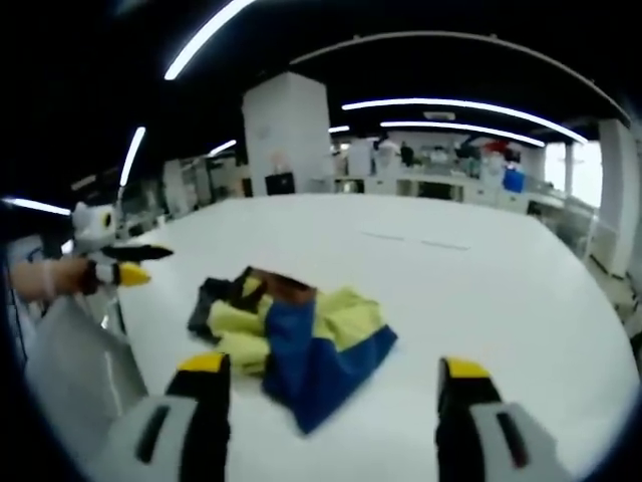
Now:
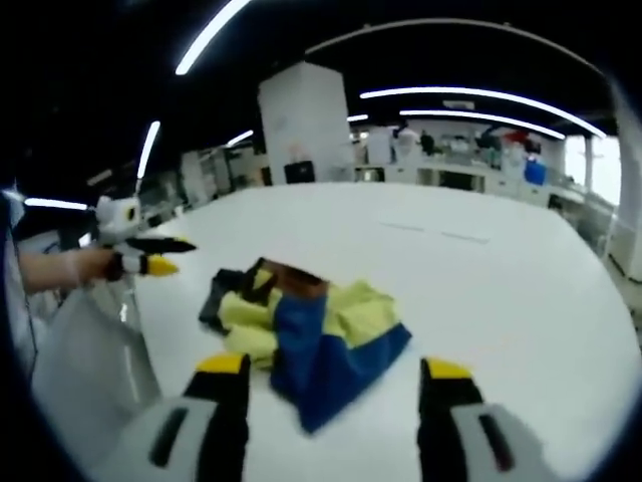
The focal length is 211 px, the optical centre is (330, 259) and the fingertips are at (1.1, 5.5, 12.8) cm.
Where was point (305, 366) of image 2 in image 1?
[297, 369]
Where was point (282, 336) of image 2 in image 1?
[273, 341]
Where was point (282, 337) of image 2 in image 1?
[273, 342]
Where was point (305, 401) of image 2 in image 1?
[299, 404]
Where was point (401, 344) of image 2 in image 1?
[388, 346]
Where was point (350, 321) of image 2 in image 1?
[338, 325]
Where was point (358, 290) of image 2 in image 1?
[344, 296]
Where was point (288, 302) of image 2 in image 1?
[277, 308]
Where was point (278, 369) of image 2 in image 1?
[270, 373]
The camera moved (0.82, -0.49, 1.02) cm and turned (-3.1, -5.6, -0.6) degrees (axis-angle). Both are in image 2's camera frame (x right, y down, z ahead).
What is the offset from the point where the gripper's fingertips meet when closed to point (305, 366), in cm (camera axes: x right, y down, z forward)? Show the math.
In image 1: (297, 369)
Lens distortion: too large to triangulate
Estimated depth ≈ 16.5 cm
Right of the camera ≈ -2.1 cm
Down from the camera ≈ 9.2 cm
Offset = (right, down, depth) - fingertips = (-2.1, 9.2, 16.5) - (1.1, 5.5, 12.8) = (-3.2, 3.7, 3.7) cm
Is that point where the fingertips would close? no
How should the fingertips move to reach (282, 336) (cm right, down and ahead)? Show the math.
In image 1: (273, 341)
Lens distortion: too large to triangulate
Estimated depth ≈ 18.8 cm
Right of the camera ≈ -4.6 cm
Down from the camera ≈ 7.4 cm
Offset = (right, down, depth) - fingertips = (-4.6, 7.4, 18.8) - (1.1, 5.5, 12.8) = (-5.7, 1.9, 6.0) cm
Is that point where the fingertips would close? no
